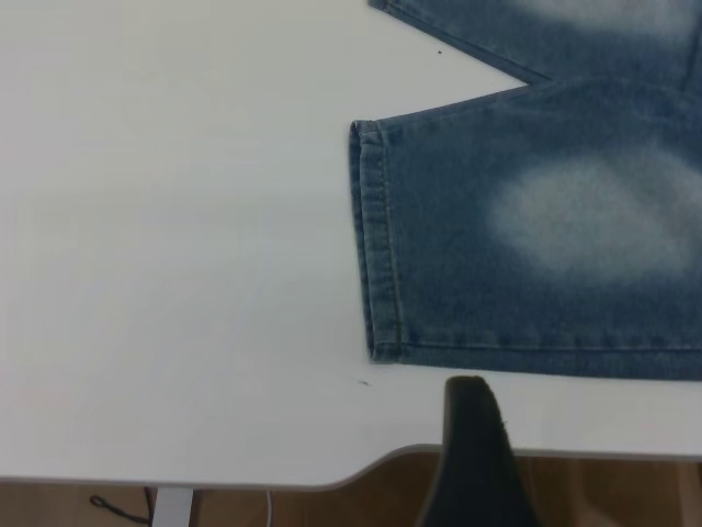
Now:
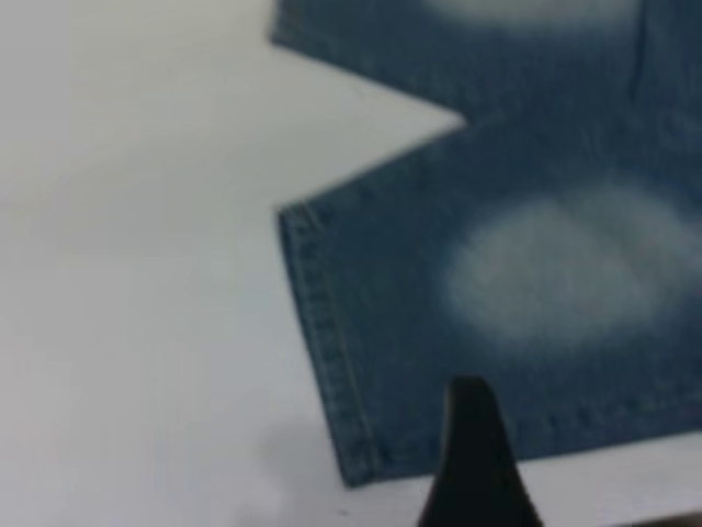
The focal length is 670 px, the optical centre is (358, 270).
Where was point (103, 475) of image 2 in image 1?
[149, 297]
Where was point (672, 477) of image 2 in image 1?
[671, 387]
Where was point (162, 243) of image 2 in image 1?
[243, 136]
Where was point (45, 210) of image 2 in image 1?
[151, 98]
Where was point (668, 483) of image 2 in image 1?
[666, 392]
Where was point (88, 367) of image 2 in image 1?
[157, 214]
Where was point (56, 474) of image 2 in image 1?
[108, 289]
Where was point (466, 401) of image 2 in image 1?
on the gripper
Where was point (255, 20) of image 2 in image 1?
out of view
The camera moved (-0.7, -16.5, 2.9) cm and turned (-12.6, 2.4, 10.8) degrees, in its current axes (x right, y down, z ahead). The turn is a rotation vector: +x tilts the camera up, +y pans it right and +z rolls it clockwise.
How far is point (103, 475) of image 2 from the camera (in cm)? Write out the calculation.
In image 1: (149, 297)
Lens distortion: small
Corrected for the turn = (149, 297) rotated by (12.6, -2.4, -10.8) degrees = (111, 191)
Parallax in y = 191 - 475 = -284 px
Pixels from centre = 191 - 270 = -79 px
Depth = (focal length * move down - pixels from centre * move ahead) / parallax = (670 * (-16.5) - (-79) * 2.9) / (-284) = (-11055 - (-229.1)) / (-284) = -10825.9 / (-284) = 38.1 cm
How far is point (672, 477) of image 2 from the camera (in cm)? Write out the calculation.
In image 1: (671, 387)
Lens distortion: small
Corrected for the turn = (671, 387) rotated by (12.6, -2.4, -10.8) degrees = (638, 182)
Parallax in y = 182 - 477 = -295 px
Pixels from centre = 182 - 270 = -88 px
Depth = (focal length * move down - pixels from centre * move ahead) / parallax = (670 * (-16.5) - (-88) * 2.9) / (-295) = (-11055 - (-255.2)) / (-295) = -10799.8 / (-295) = 36.6 cm
